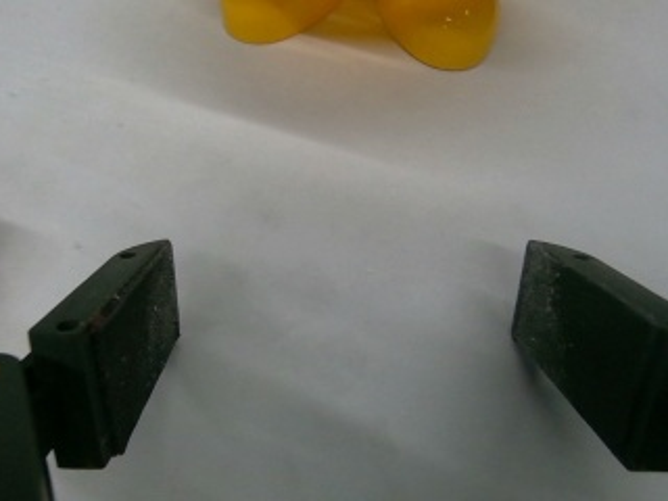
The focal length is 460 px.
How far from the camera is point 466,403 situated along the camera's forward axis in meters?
0.098

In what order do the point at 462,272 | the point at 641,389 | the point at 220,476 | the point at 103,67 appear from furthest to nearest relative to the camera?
1. the point at 103,67
2. the point at 462,272
3. the point at 220,476
4. the point at 641,389

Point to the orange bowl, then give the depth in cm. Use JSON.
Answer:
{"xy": [445, 28], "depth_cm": 13.3}

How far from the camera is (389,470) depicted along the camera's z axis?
9.2cm

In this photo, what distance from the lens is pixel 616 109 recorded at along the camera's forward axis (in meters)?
0.137

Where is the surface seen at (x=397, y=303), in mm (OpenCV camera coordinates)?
(15, 12, 108)

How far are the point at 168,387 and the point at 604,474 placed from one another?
9.1cm

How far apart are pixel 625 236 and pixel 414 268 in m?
0.054

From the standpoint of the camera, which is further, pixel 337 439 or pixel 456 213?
pixel 456 213

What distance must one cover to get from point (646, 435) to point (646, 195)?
0.264ft

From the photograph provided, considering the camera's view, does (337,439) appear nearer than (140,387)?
No

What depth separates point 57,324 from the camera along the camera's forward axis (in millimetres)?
59

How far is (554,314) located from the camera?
81 mm

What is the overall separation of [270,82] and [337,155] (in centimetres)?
3.5

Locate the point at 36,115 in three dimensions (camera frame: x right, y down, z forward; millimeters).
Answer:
(-90, -41, 132)

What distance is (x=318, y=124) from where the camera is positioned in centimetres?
13.1

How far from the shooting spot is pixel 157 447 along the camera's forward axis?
0.092 metres

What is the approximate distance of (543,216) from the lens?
0.120 metres
